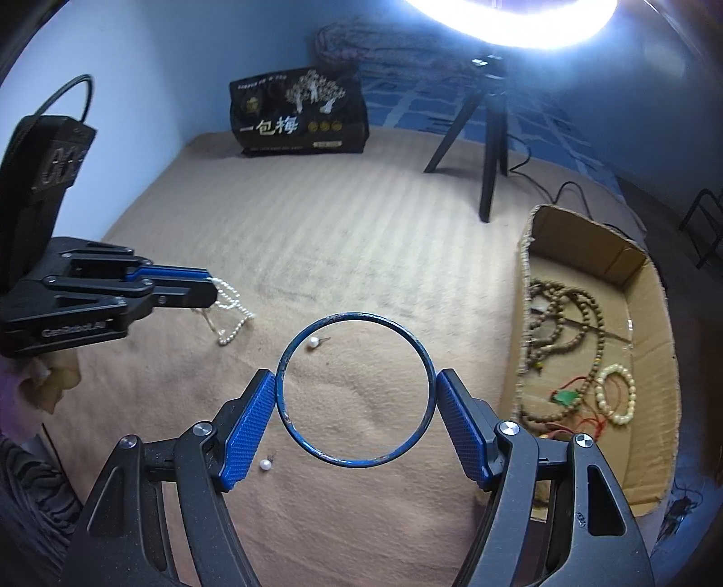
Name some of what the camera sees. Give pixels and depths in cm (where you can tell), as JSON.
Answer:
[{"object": "pearl strand", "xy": [230, 311]}, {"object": "cream bead bracelet", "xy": [617, 399]}, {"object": "blue bangle", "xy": [355, 390]}, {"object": "tripod", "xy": [490, 149], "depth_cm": 26.0}]

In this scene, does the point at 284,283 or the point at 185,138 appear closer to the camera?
the point at 284,283

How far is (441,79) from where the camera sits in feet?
2.435

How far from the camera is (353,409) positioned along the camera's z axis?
19.7 centimetres

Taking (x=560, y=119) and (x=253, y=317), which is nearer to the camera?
(x=253, y=317)

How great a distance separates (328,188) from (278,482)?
0.341 meters

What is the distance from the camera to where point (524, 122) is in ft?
1.738

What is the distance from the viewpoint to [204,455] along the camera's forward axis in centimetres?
6.3

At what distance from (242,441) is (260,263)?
0.238 meters

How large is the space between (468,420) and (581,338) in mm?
211

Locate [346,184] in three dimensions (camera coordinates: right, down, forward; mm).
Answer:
(-13, -158, 357)

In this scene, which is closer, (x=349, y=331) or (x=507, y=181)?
(x=349, y=331)

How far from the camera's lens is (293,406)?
202 millimetres

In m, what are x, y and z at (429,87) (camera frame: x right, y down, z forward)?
(0.237, -0.688, 0.686)

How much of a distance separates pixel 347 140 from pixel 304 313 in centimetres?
30.2

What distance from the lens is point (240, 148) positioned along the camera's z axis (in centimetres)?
47.3

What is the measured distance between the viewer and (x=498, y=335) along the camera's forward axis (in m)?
0.216

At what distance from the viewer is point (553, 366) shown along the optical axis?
0.620 feet
